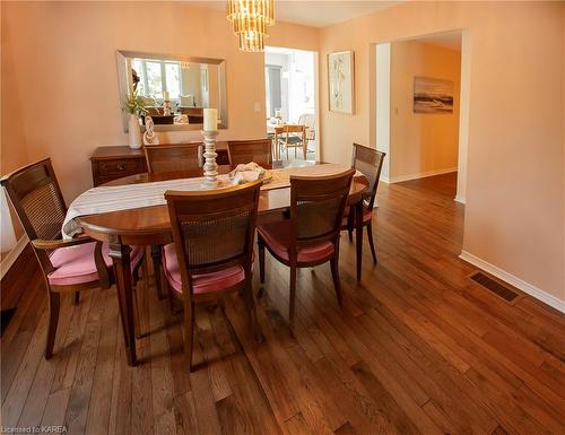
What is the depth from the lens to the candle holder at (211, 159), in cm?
212.3
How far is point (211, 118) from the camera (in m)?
1.939
